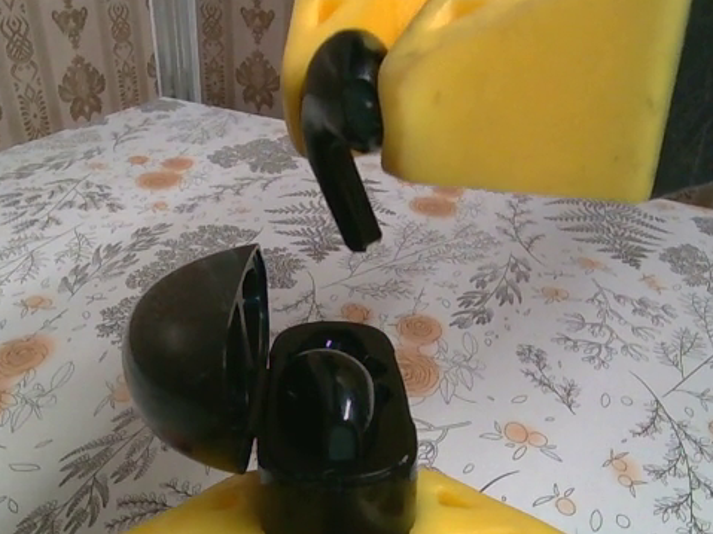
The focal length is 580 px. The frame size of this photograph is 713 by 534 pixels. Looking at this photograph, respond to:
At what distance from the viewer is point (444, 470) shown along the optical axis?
25.3 cm

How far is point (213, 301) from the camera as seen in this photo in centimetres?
7.2

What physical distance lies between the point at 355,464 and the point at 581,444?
0.244 meters

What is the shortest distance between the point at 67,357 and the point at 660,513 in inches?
11.43

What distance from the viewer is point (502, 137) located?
2.84 inches

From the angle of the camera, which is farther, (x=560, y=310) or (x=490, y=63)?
(x=560, y=310)

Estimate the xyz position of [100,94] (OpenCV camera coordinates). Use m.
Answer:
(-0.304, -0.205, 0.679)

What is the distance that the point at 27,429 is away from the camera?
25.2 cm

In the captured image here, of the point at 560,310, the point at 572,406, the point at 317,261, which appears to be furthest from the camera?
the point at 317,261

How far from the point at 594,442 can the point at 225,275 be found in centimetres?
24.8

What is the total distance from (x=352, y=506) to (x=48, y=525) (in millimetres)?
204

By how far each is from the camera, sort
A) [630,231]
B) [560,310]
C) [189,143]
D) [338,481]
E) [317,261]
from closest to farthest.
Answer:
[338,481]
[560,310]
[317,261]
[630,231]
[189,143]

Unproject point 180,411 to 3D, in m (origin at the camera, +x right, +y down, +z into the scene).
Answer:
(-0.019, 0.016, 0.063)

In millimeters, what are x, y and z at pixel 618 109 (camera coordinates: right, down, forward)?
(31, -19, 71)

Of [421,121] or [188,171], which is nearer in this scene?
[421,121]

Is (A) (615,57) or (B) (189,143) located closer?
(A) (615,57)

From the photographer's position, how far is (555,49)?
67mm

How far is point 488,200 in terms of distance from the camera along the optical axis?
517mm

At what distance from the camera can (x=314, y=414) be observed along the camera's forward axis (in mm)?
66

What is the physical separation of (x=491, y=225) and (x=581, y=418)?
0.698ft

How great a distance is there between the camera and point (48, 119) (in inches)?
24.48

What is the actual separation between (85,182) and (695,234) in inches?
20.09

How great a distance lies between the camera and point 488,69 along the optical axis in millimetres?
67
